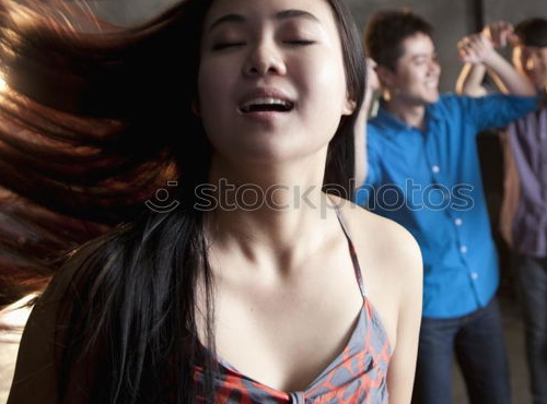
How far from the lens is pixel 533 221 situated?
2.56m

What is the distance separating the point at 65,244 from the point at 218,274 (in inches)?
16.0

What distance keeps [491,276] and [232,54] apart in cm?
156

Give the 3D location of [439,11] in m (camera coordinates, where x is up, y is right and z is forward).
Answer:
(1.37, 1.19, 4.89)

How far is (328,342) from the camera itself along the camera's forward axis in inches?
34.6

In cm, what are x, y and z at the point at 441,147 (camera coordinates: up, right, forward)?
(17, 53, 217)

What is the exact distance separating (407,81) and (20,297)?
139 cm

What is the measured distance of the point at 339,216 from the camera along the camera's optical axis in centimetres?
100

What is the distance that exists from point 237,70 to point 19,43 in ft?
1.52

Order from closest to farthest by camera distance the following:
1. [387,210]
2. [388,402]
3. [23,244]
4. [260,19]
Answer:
1. [260,19]
2. [388,402]
3. [23,244]
4. [387,210]

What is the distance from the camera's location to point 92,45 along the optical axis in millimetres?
1089

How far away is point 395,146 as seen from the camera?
214 cm

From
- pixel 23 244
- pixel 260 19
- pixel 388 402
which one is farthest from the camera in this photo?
pixel 23 244

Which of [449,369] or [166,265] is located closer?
[166,265]

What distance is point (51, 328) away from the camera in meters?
0.84

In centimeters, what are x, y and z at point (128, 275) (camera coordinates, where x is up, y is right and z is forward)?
(-9, -18, 85)

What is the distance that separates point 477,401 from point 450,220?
23.6 inches

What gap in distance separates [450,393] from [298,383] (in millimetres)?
1395

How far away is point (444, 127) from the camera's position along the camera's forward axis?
219cm

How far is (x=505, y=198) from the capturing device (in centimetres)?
274

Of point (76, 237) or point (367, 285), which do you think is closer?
point (367, 285)

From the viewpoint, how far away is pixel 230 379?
0.81 meters
